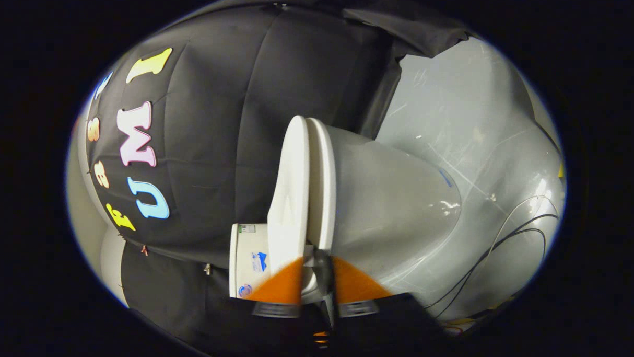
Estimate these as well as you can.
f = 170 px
1. what is distance of the surface at (270, 195) to the camera
[centimetres] A rough figure will do. Don't use digits.
eighty-three centimetres
2. what is distance of the tank at (248, 260) to the camera
[centimetres] A rough figure will do. Don't use digits.
forty-five centimetres
3. what is distance of the surface at (203, 169) to the camera
[centimetres] A rough figure will do. Don't use digits.
sixty-six centimetres
4. what is distance of the surface at (313, 94) to the camera
[centimetres] A rough figure will do. Don't use digits.
sixty centimetres
5. what is distance of the surface at (195, 111) to the camera
[centimetres] A rough figure will do. Don't use digits.
fifty centimetres
6. what is distance of the surface at (228, 212) to the camera
[centimetres] A rough figure will do. Don't use digits.
eighty-three centimetres
7. Guess how far the surface at (449, 138) is from the lens. [centimetres] A rough figure will do. Don't use digits.
thirty-six centimetres
8. Judging from the image, how far is the tank at (248, 260) from the surface at (203, 169)? [centimetres] A rough figure will do. Don't use digits.
fifty centimetres
